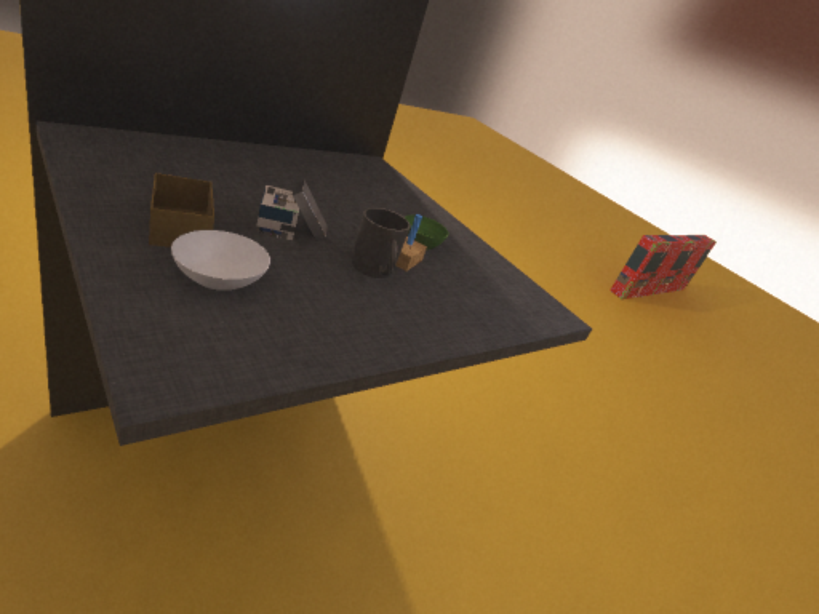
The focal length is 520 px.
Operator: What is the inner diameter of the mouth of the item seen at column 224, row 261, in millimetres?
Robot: 127 mm
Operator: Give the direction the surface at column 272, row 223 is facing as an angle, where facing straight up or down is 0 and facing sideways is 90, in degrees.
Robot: 90°
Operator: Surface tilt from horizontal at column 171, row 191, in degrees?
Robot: 90°
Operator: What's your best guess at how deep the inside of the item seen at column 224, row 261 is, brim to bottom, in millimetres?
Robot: 34 mm
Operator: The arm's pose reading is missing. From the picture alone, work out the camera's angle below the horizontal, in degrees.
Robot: 31°
